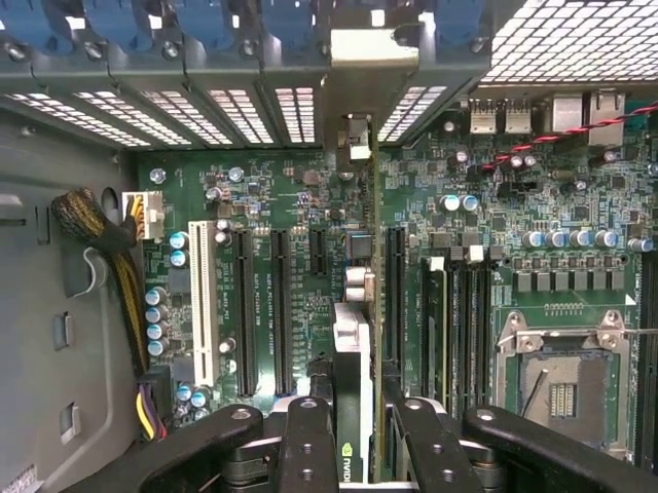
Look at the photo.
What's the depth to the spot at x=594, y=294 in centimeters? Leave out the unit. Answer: 22.5
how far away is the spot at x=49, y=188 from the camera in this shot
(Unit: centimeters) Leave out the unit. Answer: 15.5
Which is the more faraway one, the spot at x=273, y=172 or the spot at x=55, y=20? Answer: spot at x=273, y=172
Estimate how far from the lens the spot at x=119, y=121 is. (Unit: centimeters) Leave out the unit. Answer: 15.5
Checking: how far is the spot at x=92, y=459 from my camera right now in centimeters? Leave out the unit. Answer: 17.8
